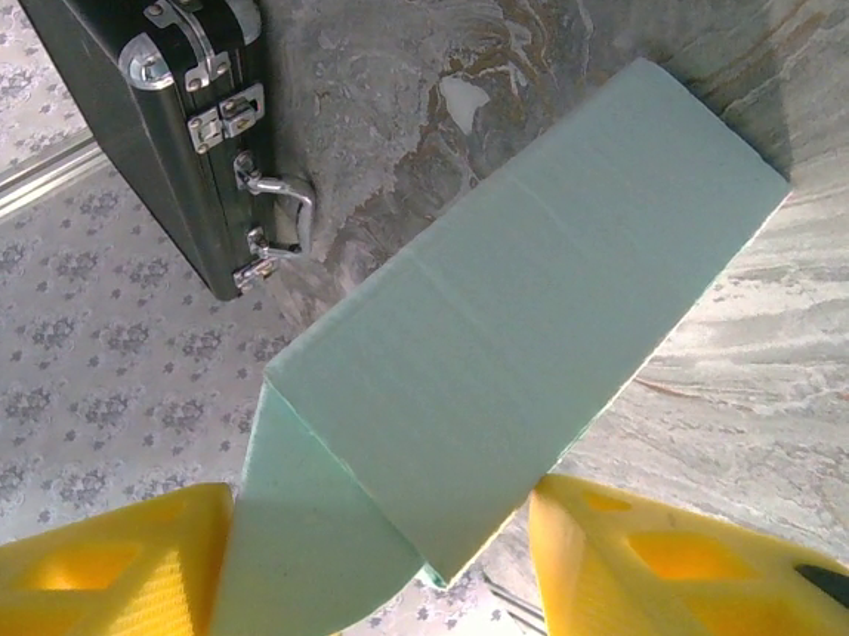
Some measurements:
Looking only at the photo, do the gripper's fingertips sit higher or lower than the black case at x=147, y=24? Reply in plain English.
The gripper's fingertips are lower in the photo.
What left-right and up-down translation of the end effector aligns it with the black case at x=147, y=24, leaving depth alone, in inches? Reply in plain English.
The alignment correction needed for the black case at x=147, y=24 in the end effector's frame is 3.6 inches to the left and 2.7 inches up.
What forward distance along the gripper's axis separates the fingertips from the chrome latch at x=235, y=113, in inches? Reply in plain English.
The along-axis distance from the fingertips to the chrome latch at x=235, y=113 works out to 8.5 inches.
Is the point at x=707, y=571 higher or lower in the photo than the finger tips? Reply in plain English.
In the photo, the point at x=707, y=571 appears lower than the finger tips.
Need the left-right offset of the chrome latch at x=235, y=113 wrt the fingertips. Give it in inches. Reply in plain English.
For the fingers to line up with the chrome latch at x=235, y=113, the hand should shift 2.7 inches to the left.
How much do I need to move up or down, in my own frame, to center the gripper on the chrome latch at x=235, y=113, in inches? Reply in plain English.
The TCP, moving up or down in the tool frame to center on the chrome latch at x=235, y=113, needs to go 1.2 inches up.
